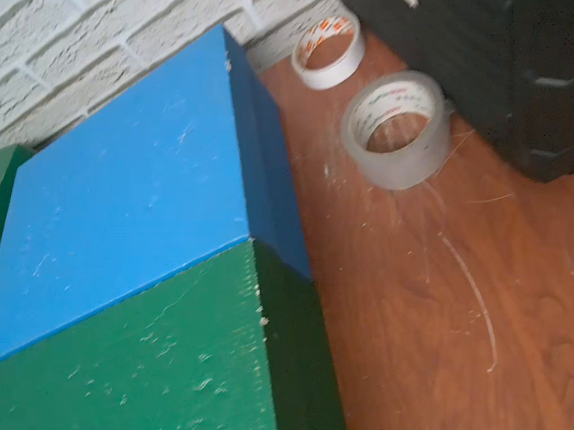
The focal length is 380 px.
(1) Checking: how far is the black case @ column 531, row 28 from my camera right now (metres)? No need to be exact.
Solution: about 0.19 metres
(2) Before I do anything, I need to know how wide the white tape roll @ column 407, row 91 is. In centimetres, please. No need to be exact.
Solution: about 9 centimetres
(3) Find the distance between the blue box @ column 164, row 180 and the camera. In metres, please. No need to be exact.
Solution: about 0.35 metres
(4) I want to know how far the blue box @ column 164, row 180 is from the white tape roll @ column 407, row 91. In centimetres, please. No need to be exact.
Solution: about 24 centimetres
